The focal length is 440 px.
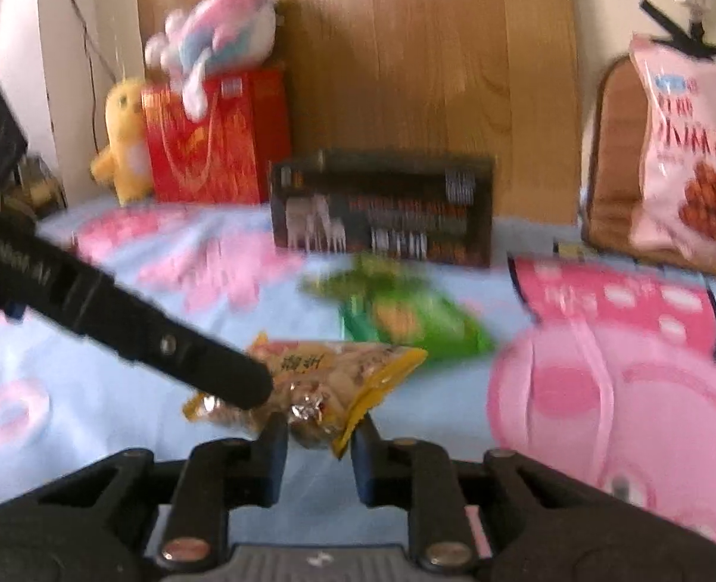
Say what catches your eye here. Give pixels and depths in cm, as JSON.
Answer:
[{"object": "red gift bag", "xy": [218, 134], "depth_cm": 56.3}]

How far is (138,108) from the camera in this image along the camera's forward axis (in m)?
0.60

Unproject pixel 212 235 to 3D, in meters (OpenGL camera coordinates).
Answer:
(-0.162, 0.064, -0.476)

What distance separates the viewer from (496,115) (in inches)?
20.34

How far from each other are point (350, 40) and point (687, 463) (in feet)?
1.96

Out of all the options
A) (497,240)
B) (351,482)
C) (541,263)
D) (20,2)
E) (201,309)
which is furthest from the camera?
(20,2)

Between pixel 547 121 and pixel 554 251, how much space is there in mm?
199

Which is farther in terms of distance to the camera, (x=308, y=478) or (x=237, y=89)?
(x=237, y=89)

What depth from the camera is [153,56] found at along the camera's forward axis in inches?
21.83

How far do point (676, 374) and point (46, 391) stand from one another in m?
0.40

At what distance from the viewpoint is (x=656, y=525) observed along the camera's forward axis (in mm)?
51

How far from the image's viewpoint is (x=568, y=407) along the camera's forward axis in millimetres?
204

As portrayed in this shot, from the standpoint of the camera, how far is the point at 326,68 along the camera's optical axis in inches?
22.83

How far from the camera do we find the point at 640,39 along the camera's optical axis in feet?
1.15

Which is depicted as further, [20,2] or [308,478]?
[20,2]

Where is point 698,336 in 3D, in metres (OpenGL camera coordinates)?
(0.247, -0.028, -0.249)

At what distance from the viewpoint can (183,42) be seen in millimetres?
497

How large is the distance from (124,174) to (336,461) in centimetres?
65.9
